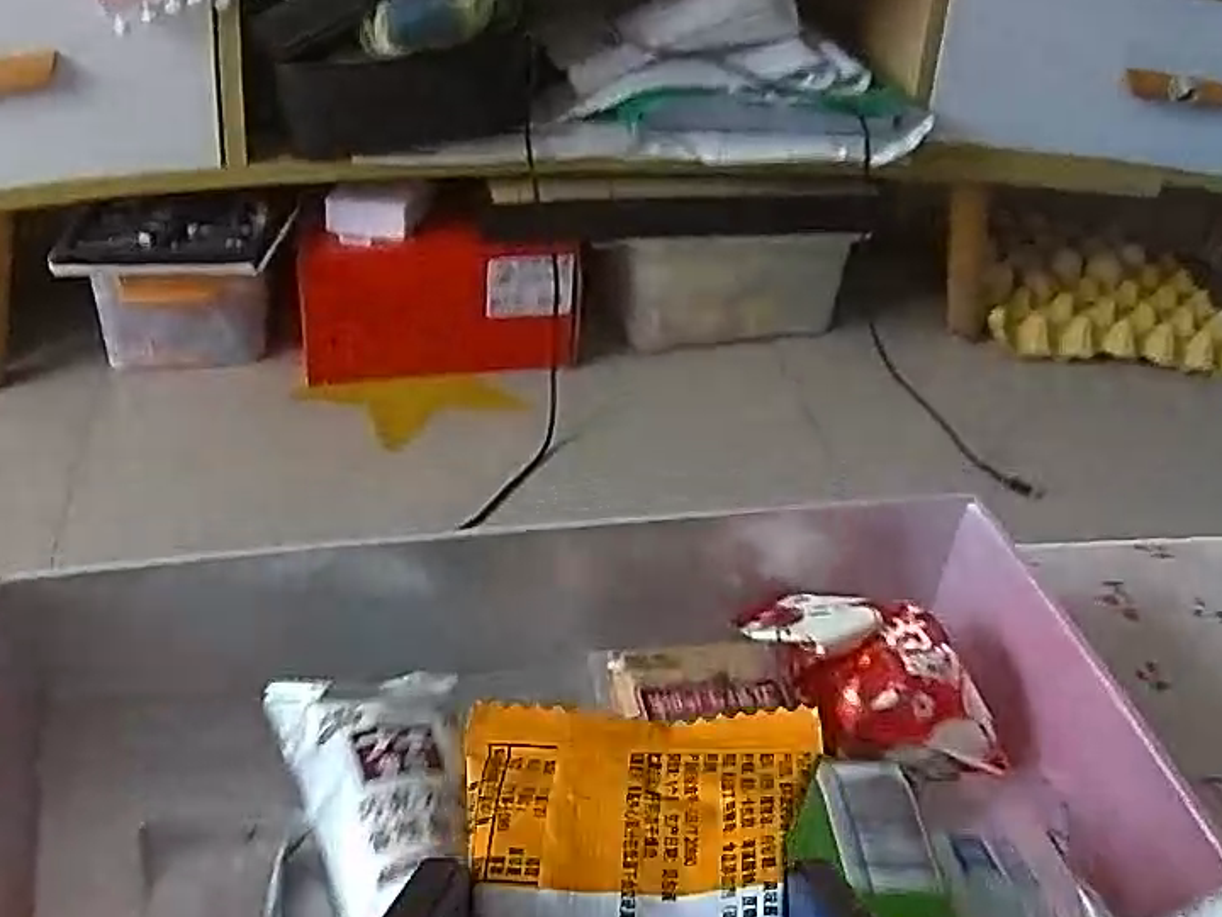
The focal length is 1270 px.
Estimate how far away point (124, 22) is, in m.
0.775
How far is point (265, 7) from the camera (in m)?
0.805
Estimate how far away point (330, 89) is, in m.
0.840
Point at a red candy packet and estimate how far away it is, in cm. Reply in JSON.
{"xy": [885, 680], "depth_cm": 29.2}
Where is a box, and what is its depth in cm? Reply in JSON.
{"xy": [431, 304], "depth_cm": 98.2}
